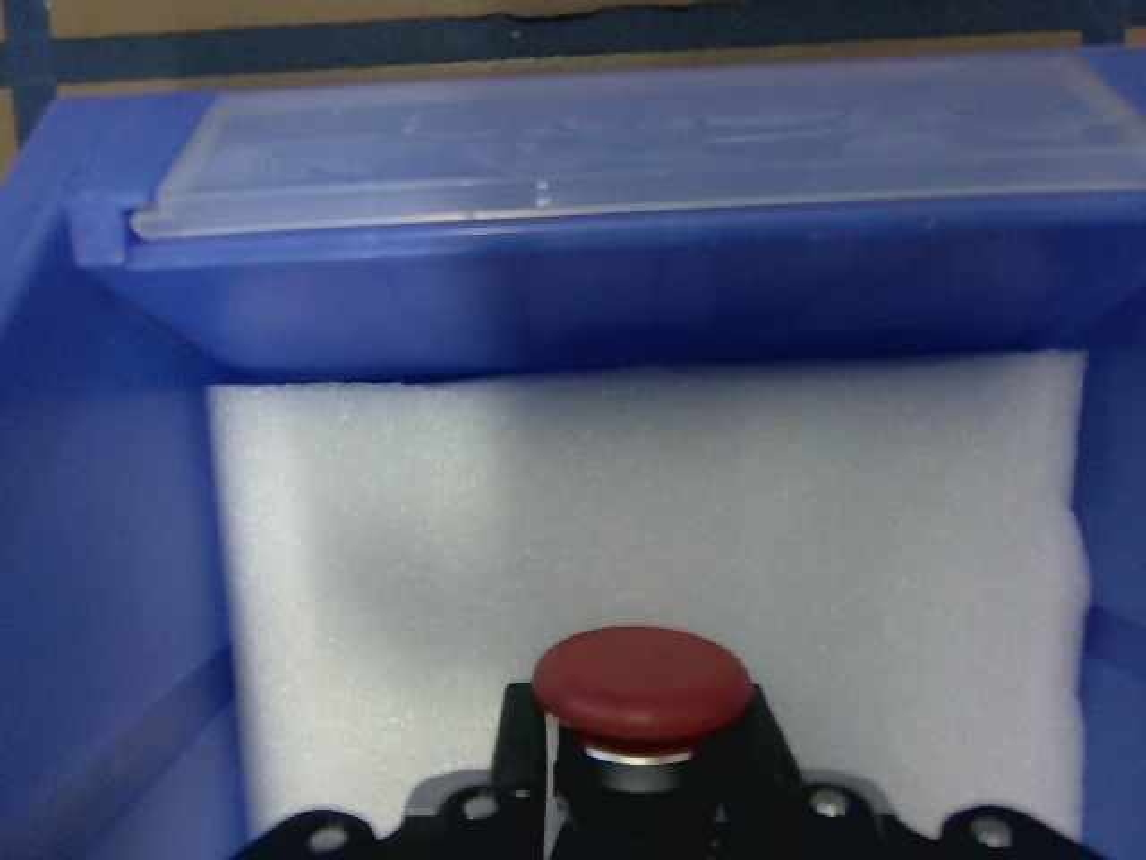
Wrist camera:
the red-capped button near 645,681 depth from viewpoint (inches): 5
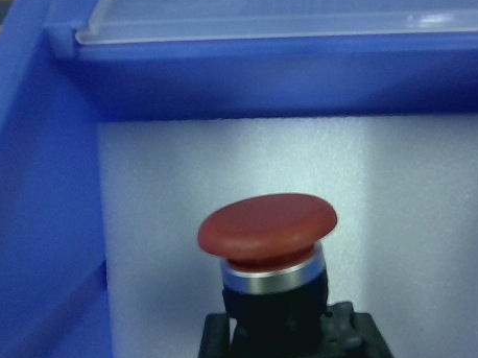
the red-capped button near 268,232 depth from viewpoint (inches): 5
